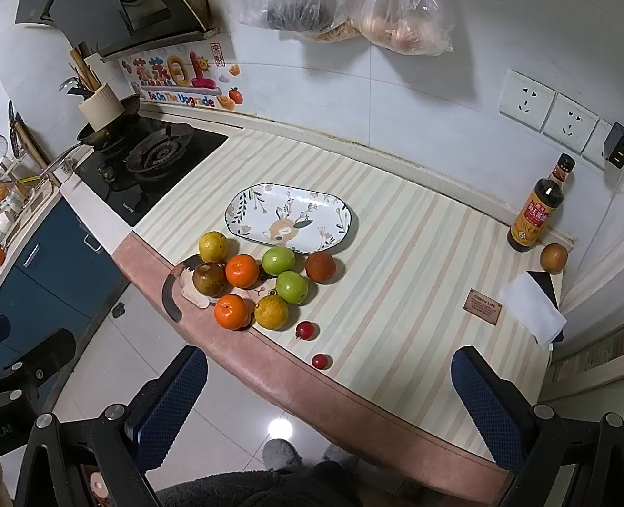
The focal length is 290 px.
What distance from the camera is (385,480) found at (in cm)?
85.9

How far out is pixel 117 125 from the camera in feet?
2.859

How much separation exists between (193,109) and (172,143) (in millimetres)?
204

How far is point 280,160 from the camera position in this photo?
75.5 cm

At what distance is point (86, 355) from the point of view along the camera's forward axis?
4.281 ft

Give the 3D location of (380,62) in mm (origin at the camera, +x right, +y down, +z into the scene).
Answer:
(129, -378, 480)

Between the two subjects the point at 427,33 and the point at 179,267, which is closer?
the point at 427,33

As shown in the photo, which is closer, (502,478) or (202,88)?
(502,478)

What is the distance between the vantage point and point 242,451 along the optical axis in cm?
102.4

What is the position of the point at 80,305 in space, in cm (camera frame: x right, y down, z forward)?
(-128.0, 26.5, 123.3)

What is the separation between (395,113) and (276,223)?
0.352m

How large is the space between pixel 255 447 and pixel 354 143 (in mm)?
1191

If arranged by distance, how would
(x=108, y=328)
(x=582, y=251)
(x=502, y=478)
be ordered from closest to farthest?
(x=502, y=478) → (x=582, y=251) → (x=108, y=328)

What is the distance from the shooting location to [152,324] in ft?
4.570

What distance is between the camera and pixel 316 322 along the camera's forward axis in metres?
0.504

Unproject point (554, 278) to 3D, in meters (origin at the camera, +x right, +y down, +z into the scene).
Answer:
(0.525, 0.049, 0.479)

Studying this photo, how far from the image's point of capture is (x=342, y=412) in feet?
1.360

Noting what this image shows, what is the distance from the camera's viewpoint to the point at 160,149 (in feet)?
2.776

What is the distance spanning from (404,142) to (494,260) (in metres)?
0.326

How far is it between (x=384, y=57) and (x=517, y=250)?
1.614ft

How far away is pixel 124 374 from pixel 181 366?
5.273 feet

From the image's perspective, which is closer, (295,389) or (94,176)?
(295,389)

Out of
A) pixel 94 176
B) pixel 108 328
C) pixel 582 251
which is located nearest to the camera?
pixel 582 251
